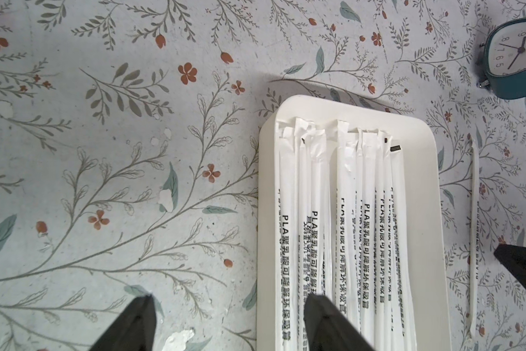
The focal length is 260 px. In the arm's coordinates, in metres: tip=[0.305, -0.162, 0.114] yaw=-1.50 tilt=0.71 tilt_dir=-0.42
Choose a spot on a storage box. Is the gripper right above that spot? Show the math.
Storage box: pixel (265, 213)
Spot straight below the gripper: (186, 254)
Gap right in the picture: about 0.061 m
Gap up in the picture: about 0.027 m
Picture right, in the arm's axes = (cos(yaw), sin(yaw)) = (cos(-1.50), sin(-1.50)) = (0.071, -0.997)
Picture up, in the arm's axes = (-sin(yaw), cos(yaw)) = (0.997, 0.071)
Move = gap right * picture right + gap up * picture up = 0.061 * (0.071, -0.997) + 0.027 * (0.997, 0.071) = (0.031, -0.059) m
Target = tip + move = (0.305, -0.162) + (0.031, -0.059) = (0.336, -0.221) m
Distance to move = sqrt(0.031^2 + (-0.059)^2) = 0.067 m
Lined up (within 0.02 m)? 0.067 >= 0.02, so no
